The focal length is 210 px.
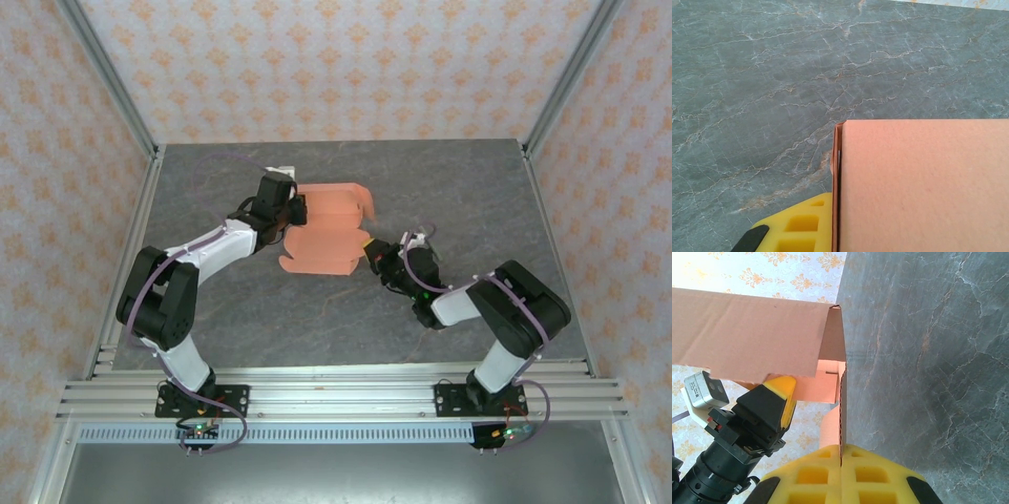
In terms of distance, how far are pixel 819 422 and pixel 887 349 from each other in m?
0.545

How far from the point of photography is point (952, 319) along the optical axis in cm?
16.2

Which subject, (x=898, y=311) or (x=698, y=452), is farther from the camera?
(x=698, y=452)

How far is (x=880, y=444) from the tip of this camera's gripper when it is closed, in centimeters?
22.7

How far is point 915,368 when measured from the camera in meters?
0.213

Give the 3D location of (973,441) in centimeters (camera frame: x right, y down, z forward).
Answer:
(9.3, 4.6, 14.5)

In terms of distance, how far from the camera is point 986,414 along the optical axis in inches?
5.30

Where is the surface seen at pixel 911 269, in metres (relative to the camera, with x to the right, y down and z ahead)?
(0.073, -0.112, 0.216)

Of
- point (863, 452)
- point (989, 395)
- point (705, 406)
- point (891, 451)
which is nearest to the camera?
point (863, 452)

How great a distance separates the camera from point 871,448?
0.343 metres

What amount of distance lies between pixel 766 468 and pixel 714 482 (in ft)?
1.608

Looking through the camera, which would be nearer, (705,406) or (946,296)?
(946,296)

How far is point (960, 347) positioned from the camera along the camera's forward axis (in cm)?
15.5

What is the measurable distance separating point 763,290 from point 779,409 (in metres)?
0.429

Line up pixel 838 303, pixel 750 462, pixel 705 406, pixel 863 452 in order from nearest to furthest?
pixel 863 452 < pixel 750 462 < pixel 705 406 < pixel 838 303

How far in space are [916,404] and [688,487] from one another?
25.1cm

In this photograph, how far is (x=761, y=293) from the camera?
0.547 metres

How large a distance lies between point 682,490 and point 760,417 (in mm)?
103

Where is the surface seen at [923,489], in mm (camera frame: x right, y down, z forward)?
(23, 32, 57)

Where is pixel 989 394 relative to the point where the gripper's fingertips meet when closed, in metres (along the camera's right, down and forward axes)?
(0.095, -0.024, 0.039)

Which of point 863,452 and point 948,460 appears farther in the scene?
point 948,460

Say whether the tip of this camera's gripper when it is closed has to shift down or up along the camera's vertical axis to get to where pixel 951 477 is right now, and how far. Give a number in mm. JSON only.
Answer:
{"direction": "down", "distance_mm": 48}

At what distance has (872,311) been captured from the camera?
323 mm

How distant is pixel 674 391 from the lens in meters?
0.686

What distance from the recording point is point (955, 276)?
15.8cm

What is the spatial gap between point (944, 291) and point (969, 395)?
0.087m

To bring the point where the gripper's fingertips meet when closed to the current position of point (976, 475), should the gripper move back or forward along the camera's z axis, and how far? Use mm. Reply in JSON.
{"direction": "forward", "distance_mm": 49}
